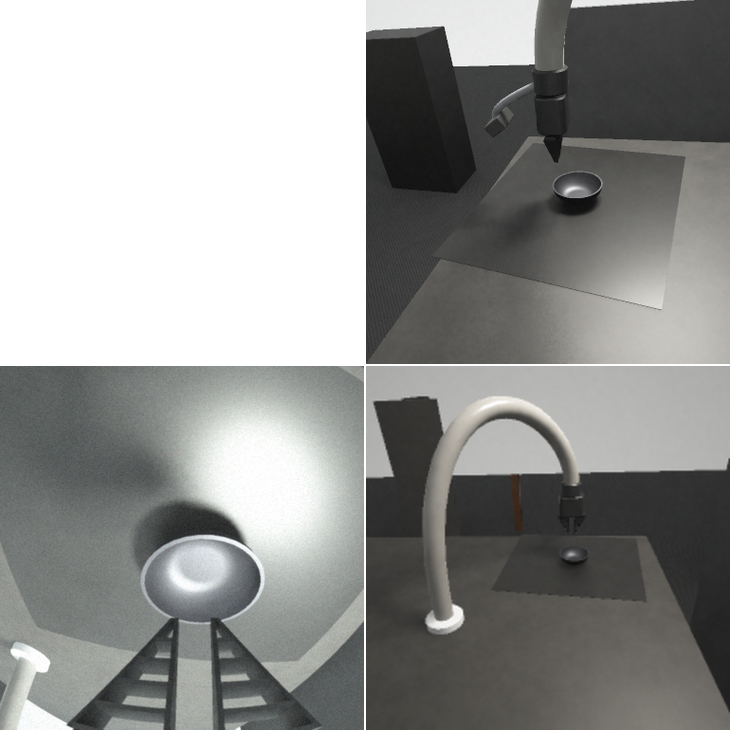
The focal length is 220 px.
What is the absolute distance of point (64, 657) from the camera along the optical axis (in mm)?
347

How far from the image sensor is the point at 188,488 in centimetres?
15.7

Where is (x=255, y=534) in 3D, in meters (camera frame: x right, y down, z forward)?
(0.060, -0.012, 0.176)

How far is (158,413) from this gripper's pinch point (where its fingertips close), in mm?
127

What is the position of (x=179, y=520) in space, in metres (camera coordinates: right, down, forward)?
(-0.002, -0.021, 0.173)

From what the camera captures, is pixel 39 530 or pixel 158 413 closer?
pixel 158 413

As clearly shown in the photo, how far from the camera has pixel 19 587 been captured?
0.237 m

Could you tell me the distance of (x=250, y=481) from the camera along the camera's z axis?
151 millimetres

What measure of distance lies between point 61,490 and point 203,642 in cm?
23.9

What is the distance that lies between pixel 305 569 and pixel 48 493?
245 millimetres

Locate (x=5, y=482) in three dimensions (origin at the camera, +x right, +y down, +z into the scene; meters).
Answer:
(-0.163, -0.060, 0.156)

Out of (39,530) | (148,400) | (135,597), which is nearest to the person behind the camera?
(148,400)

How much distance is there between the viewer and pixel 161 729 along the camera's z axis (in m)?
0.765

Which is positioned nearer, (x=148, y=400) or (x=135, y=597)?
(x=148, y=400)

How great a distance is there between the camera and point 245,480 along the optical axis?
0.151 meters

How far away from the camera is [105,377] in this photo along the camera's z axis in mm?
112

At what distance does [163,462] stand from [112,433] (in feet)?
0.138

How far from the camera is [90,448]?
0.142 meters

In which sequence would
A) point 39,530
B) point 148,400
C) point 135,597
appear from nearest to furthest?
point 148,400
point 39,530
point 135,597

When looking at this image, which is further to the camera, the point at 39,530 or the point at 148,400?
the point at 39,530

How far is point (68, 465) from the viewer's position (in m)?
0.149

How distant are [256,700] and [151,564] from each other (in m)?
0.502

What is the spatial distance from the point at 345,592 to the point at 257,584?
142 mm

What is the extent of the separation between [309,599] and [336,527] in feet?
0.310

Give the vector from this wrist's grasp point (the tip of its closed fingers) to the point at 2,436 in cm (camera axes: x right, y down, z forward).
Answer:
(-16.0, -13.0, 2.6)
